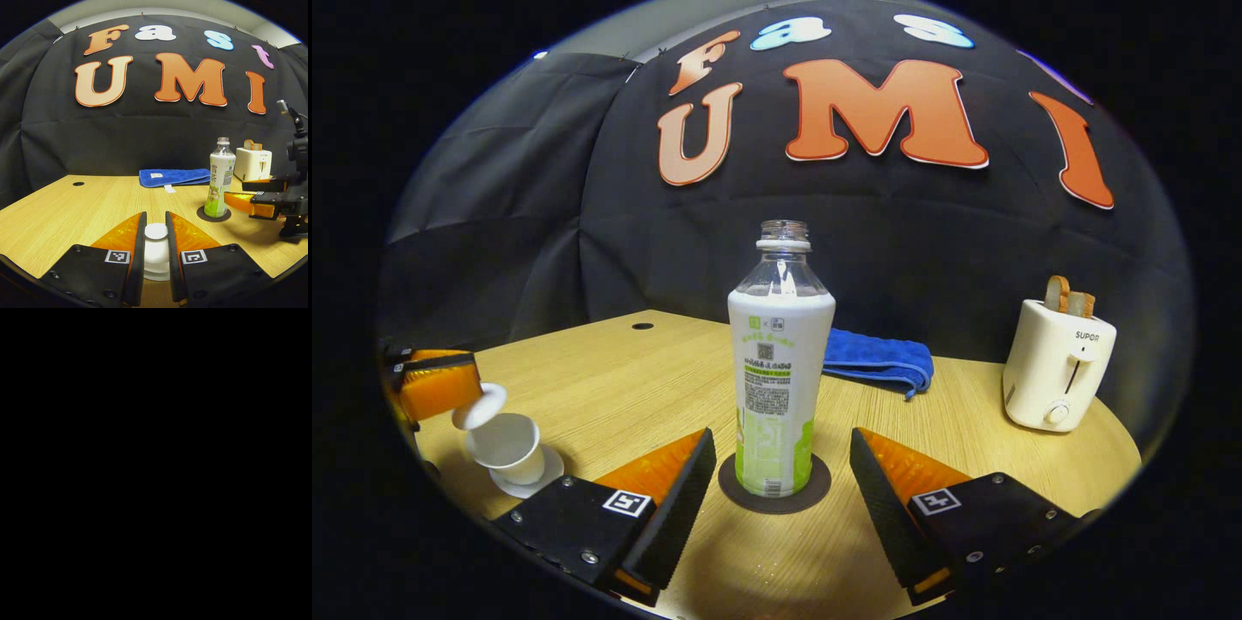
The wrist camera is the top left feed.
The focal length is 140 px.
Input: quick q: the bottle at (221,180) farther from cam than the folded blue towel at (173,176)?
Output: No
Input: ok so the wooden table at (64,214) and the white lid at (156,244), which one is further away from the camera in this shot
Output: wooden table
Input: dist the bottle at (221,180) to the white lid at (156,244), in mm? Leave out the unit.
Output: 228
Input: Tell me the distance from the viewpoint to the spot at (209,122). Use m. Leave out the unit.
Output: 0.597
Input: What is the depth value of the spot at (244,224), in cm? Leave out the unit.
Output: 23.3
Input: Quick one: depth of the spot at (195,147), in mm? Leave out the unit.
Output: 634
